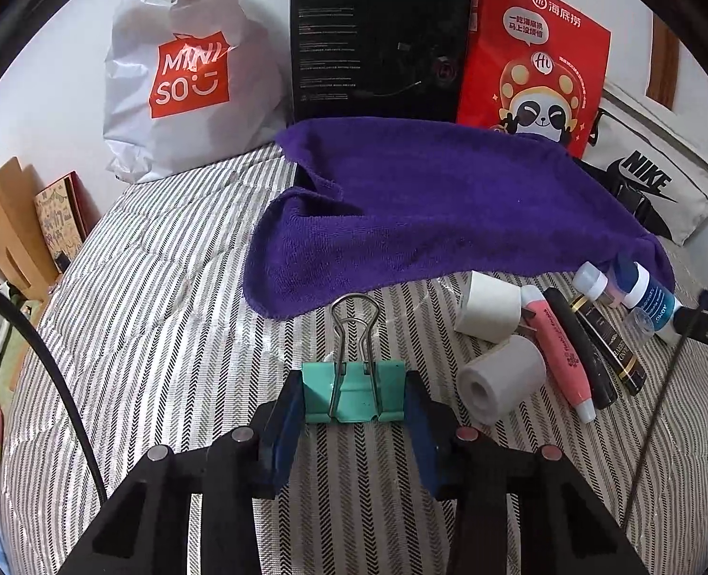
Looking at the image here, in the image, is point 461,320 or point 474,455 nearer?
point 474,455

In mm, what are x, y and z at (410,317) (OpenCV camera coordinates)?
(29, 16, 149)

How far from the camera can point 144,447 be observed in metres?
0.10

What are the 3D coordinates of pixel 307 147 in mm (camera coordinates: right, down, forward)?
(-39, -117, 221)

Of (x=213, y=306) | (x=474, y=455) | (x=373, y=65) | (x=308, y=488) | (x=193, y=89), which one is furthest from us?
(x=373, y=65)

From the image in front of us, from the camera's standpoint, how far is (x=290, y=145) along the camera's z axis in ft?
0.77

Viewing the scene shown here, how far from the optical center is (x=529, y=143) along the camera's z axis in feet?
0.96

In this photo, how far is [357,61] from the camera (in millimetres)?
263

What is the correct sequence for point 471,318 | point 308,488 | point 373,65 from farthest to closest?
point 373,65
point 471,318
point 308,488

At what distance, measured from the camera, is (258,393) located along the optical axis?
4.71 inches

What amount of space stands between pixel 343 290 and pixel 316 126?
0.21m

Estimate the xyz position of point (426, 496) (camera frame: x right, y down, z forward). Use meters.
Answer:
(0.029, 0.082, 0.090)

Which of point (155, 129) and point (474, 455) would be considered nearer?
point (474, 455)

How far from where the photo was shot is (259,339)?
5.47 inches

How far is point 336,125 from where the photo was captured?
27.6 cm

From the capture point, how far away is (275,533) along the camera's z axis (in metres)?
0.08

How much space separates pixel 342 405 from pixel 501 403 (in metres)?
0.06

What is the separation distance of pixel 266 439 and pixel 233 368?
6.7 cm

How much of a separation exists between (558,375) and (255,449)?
0.14 meters

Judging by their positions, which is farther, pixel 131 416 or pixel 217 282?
pixel 217 282

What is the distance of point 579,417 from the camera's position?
0.10 m

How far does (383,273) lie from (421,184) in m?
0.12

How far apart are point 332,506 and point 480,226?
152mm
